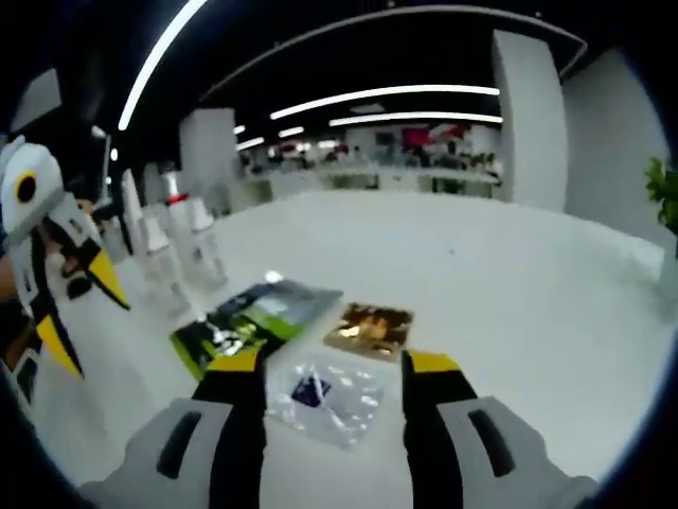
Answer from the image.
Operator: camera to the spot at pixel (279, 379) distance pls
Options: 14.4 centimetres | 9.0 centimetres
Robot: 14.4 centimetres
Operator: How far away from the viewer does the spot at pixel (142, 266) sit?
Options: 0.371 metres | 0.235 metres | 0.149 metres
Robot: 0.235 metres
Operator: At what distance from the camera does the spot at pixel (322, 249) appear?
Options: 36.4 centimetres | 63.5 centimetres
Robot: 36.4 centimetres
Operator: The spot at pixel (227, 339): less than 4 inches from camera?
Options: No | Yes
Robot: No
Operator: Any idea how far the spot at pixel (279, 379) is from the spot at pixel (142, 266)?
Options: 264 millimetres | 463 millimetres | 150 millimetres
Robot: 264 millimetres
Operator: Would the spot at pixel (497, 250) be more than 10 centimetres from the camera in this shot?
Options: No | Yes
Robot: Yes
